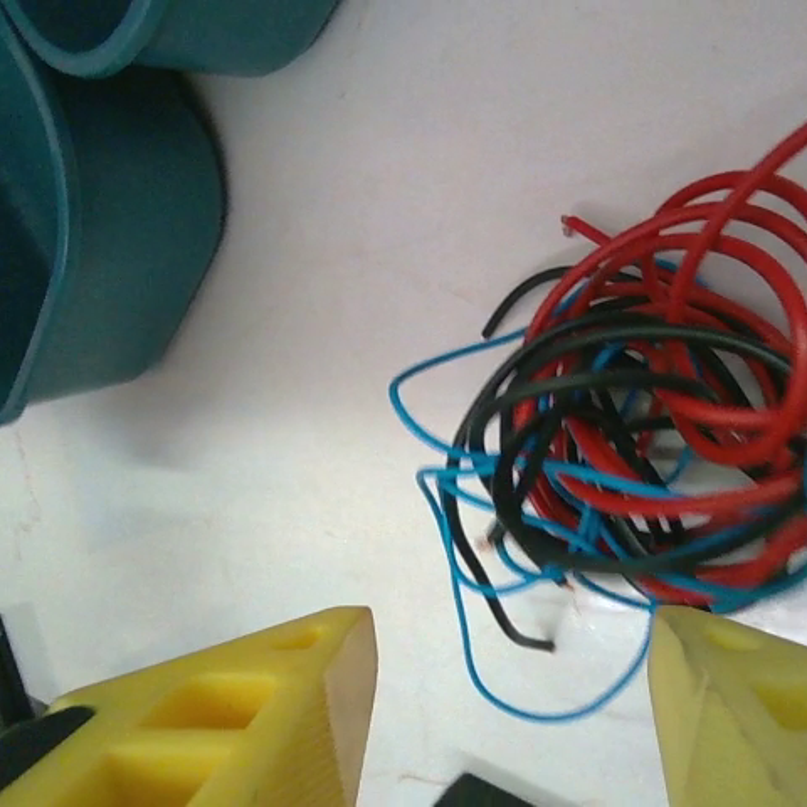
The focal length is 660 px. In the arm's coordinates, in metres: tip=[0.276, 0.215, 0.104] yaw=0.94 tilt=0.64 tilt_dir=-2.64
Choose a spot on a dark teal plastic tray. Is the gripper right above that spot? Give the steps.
Dark teal plastic tray: pixel (94, 175)
Going straight down, the gripper lands at: (713, 473)
Gap right in the picture ≈ -0.179 m
Gap up in the picture ≈ 0.079 m
Picture right, in the arm's axes = (cos(yaw), sin(yaw)) = (cos(0.94), sin(0.94)) = (0.590, 0.808)
Picture up, in the arm's axes = (-sin(yaw), cos(yaw)) = (-0.808, 0.590)
Move = gap right × picture right + gap up × picture up = -0.179 × (0.590, 0.808) + 0.079 × (-0.808, 0.590) = (-0.169, -0.098) m
Target = tip + move = (0.276, 0.215) + (-0.169, -0.098) = (0.107, 0.117) m
Length of the move = √((-0.169)² + (-0.098)²) = 0.195 m
Lined up (within 0.02 m)? 0.195 ≥ 0.02, so no
